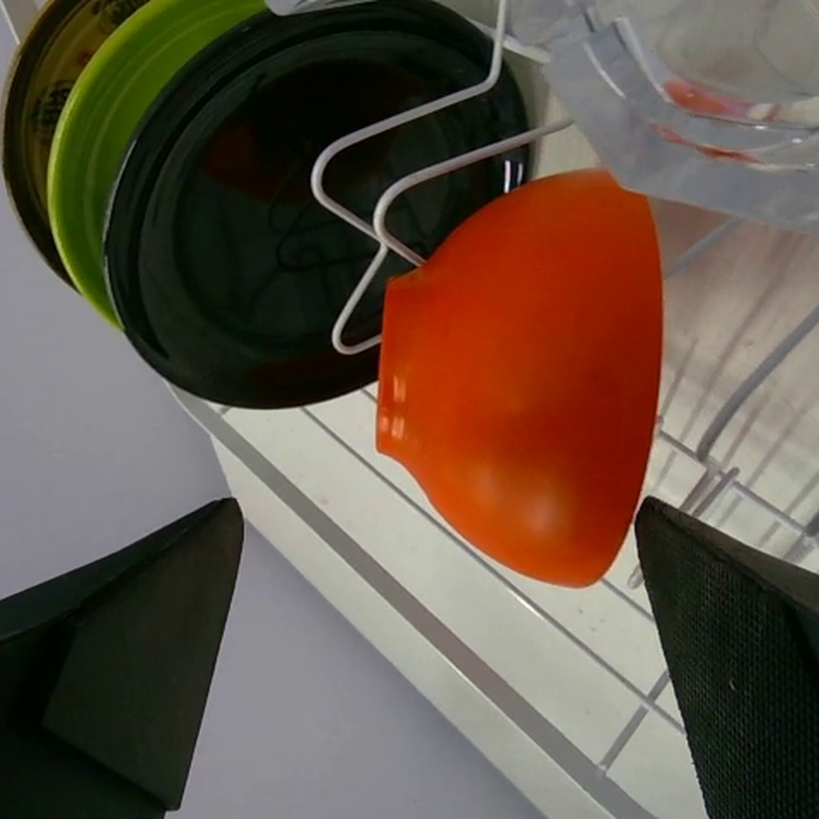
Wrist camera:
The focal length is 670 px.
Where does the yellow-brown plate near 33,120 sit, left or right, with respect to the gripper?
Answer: Left.
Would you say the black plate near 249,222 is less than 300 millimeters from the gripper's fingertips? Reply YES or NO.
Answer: YES.
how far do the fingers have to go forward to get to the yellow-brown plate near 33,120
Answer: Roughly 0.122 meters.
